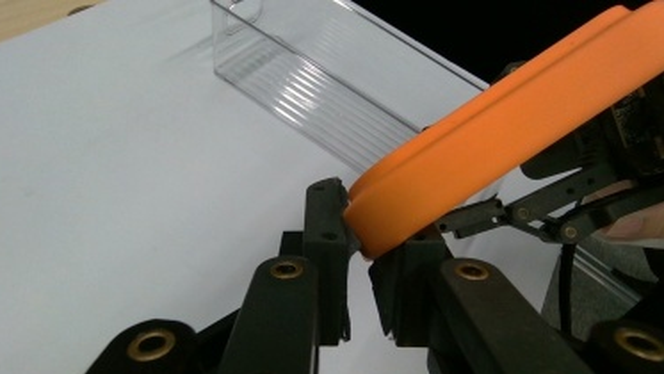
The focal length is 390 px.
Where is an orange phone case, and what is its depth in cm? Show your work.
Location: (631, 43)
Edges: (492, 86), (535, 152)
Size in the image = sqrt((535 - 492)^2 + (152 - 86)^2) = 79 px
Real size: about 1.7 cm
Distance from the camera = focal length * real size / size in the image = 390 * 1.7 / 79 = 8.4 cm
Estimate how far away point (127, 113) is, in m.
0.32
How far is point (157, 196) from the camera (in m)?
0.29
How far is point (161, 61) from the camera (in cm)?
36.1
